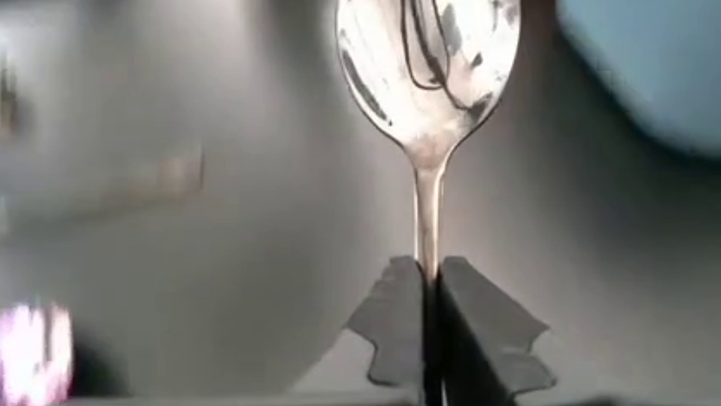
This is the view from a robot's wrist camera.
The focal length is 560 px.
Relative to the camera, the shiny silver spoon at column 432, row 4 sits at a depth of 97mm.
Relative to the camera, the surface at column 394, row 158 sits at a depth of 284mm.
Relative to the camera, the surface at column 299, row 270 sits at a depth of 252mm.
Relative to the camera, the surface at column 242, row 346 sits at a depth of 234mm.
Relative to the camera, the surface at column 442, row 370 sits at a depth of 93mm.
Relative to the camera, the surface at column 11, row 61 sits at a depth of 364mm.
